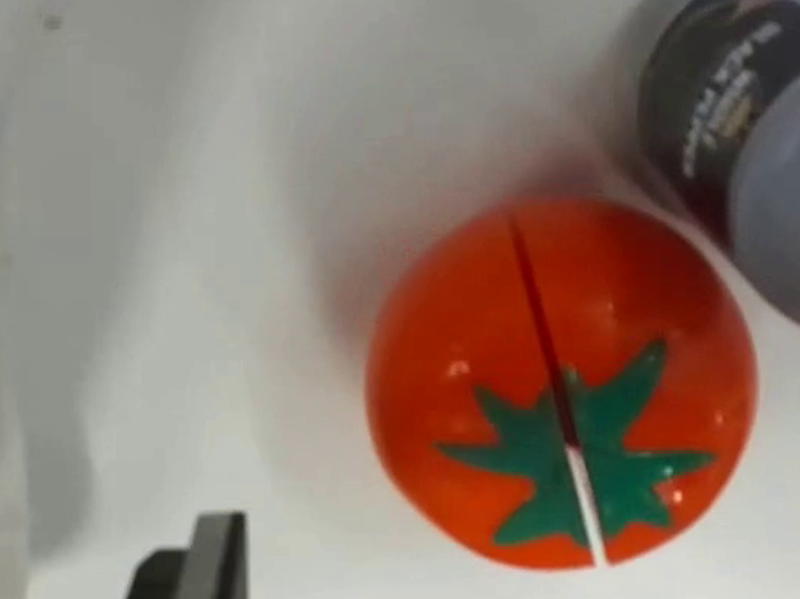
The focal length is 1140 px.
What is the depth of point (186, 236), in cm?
19.2
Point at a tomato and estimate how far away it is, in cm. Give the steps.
Location: (562, 373)
Opposite edges: (367, 383), (754, 383)
Size in pixels = 754 − 367 = 387 px
True size ≈ 5.8 cm
Distance = focal length × true size / size in pixels = 1140 × 5.8 / 387 = 17.1 cm
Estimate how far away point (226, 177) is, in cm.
18.6
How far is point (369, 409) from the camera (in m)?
0.180
